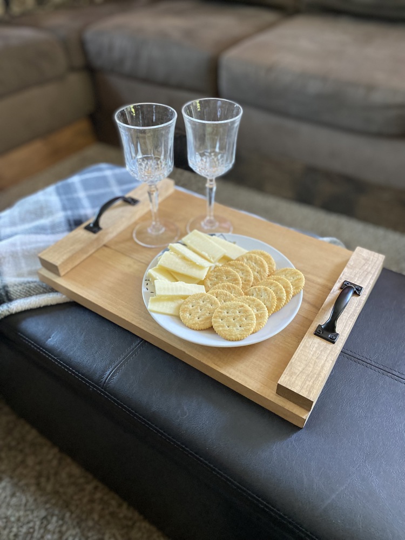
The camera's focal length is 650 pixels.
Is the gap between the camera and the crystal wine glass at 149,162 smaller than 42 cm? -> No.
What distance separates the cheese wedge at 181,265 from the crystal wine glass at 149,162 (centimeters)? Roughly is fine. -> About 14 cm apart.
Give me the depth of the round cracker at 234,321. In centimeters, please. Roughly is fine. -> Maybe 69 cm.
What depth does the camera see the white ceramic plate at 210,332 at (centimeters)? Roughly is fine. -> I'd say 69 cm.
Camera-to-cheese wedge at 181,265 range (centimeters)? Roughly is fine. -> Its depth is about 75 cm.
